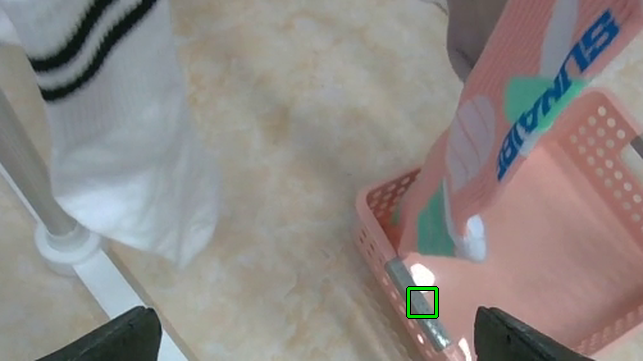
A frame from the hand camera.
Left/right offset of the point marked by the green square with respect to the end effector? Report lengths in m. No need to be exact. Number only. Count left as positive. -0.08
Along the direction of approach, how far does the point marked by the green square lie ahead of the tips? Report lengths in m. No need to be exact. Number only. 0.16
